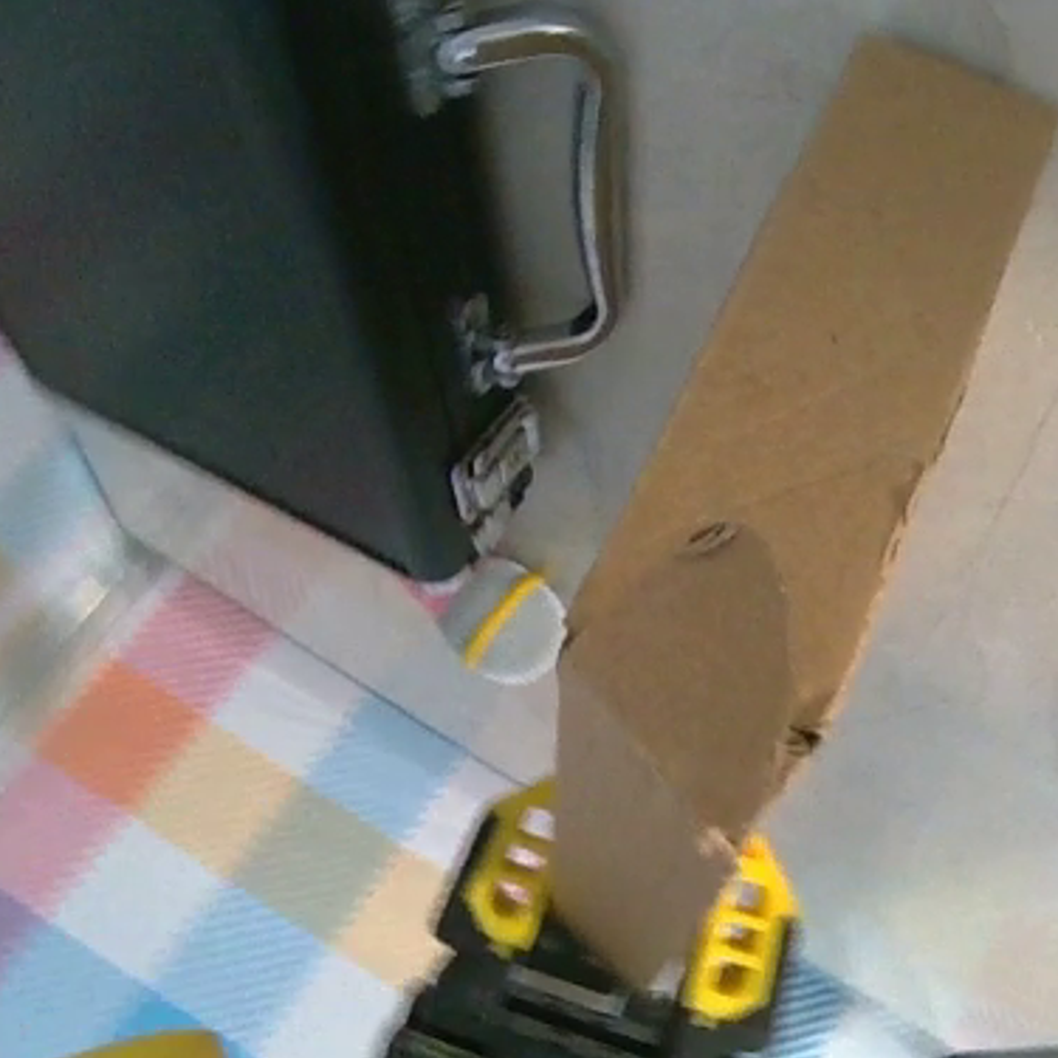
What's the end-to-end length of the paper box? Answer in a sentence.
At full length, the paper box measures close to 8.6 inches.
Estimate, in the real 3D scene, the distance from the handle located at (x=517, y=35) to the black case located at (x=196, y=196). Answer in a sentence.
The 3D distance between the handle located at (x=517, y=35) and the black case located at (x=196, y=196) comes to 3.5 inches.
